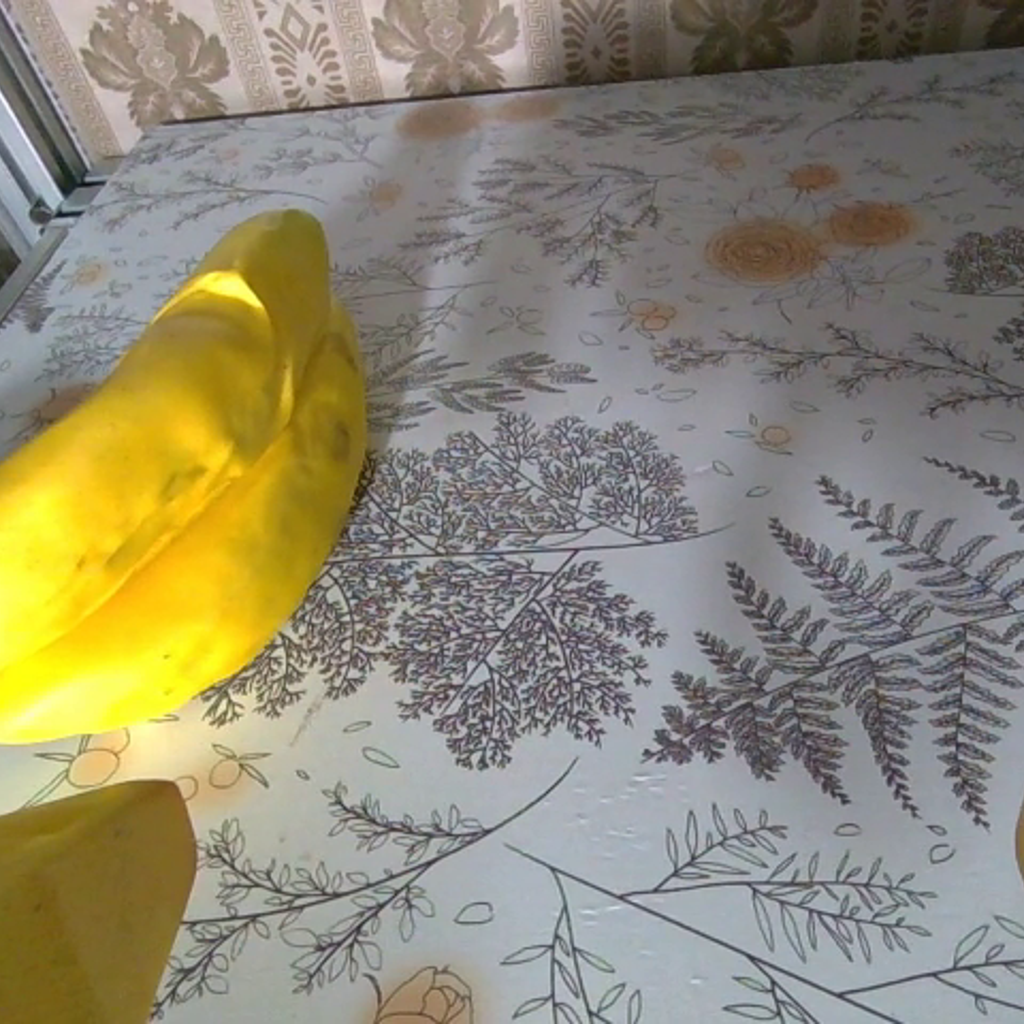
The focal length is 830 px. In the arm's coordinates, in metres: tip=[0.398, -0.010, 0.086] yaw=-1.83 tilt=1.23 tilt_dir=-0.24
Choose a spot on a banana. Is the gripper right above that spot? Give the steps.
Banana: pixel (13, 564)
Where the gripper would land: (633, 988)
Gap right in the image ≈ -0.103 m
Gap up in the image ≈ 0.053 m
Image right, in the arm's axes = (cos(yaw), sin(yaw)) = (cos(-1.83), sin(-1.83)) = (-0.256, -0.967)
Image up, in the arm's axes = (-sin(yaw), cos(yaw)) = (0.967, -0.256)
Move = gap right × image right + gap up × image up = -0.103 × (-0.256, -0.967) + 0.053 × (0.967, -0.256) = (0.078, 0.086) m
New position = tip + move = (0.398, -0.010) + (0.078, 0.086) = (0.476, 0.076) m
Distance to move = √(0.078² + 0.086²) = 0.116 m
Lined up (within 0.02 m)? 0.116 ≥ 0.02, so no
